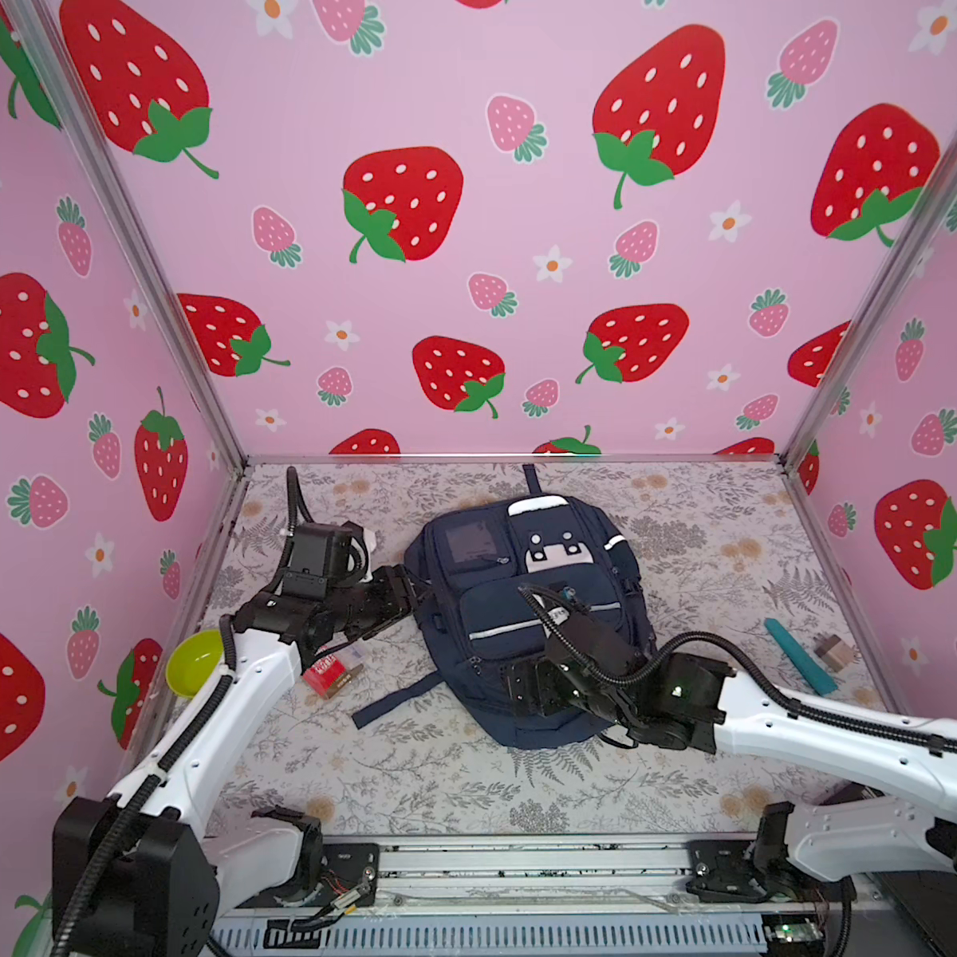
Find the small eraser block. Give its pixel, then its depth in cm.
(838, 654), 93.4 cm
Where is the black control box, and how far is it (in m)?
(930, 907), 0.699 m
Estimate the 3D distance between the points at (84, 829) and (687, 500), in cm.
106.8
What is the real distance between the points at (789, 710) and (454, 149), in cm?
82.5
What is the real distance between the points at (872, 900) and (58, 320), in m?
1.282
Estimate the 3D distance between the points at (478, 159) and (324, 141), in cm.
21.9
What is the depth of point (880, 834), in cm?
53.3
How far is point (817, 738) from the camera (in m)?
0.471
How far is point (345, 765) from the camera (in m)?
0.850
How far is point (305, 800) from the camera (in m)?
0.819
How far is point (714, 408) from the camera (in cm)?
118.3
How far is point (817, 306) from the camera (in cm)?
102.6
